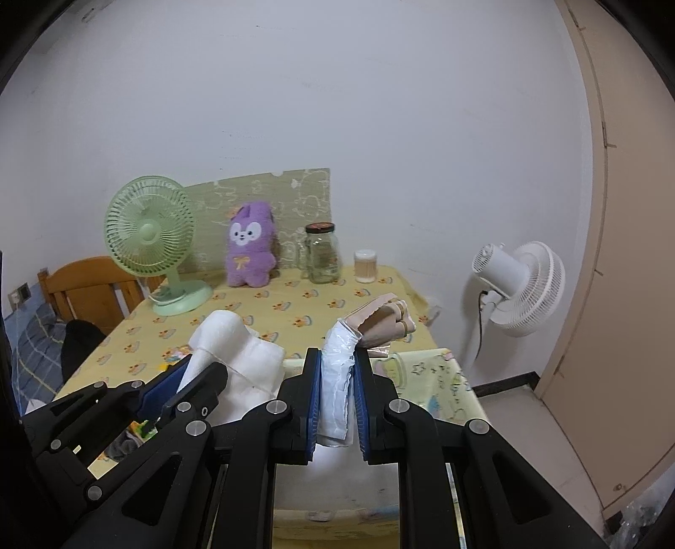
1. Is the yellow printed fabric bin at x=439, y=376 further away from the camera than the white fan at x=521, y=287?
no
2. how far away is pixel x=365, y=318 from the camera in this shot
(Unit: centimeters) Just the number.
11.7
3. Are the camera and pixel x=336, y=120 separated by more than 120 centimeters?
no
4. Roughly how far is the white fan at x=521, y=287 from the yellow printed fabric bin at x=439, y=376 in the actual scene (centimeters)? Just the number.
52.0
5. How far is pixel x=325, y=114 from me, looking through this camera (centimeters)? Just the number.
56.3
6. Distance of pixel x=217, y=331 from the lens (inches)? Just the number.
5.7
